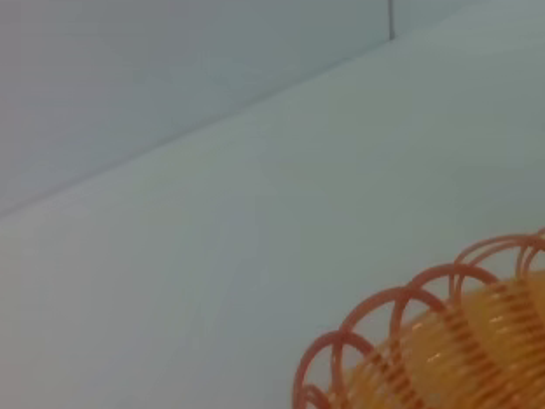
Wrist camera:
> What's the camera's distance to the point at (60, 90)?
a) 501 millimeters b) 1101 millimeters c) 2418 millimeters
a
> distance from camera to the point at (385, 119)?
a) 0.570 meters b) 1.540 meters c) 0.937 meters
a
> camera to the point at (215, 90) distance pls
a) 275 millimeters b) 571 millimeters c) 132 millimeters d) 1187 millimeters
b
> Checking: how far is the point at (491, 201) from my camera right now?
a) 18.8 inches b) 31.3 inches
a
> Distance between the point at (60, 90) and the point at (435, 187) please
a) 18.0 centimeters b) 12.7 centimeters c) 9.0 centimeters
a
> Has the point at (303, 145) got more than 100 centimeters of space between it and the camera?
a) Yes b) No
b
